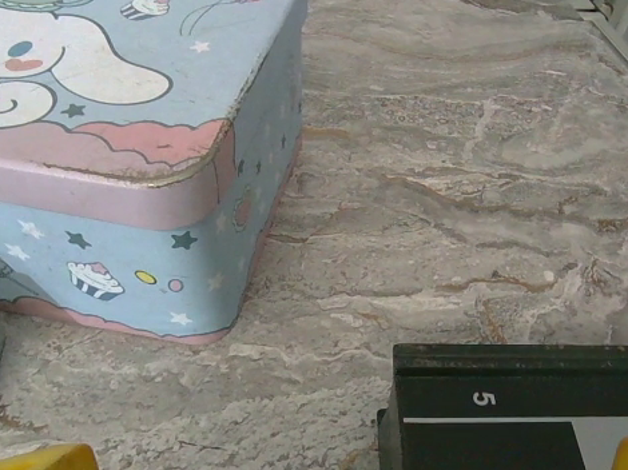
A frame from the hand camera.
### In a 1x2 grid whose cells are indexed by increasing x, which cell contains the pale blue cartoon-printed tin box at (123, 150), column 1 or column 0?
column 0

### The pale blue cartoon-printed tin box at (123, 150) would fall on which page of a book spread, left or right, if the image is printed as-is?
left

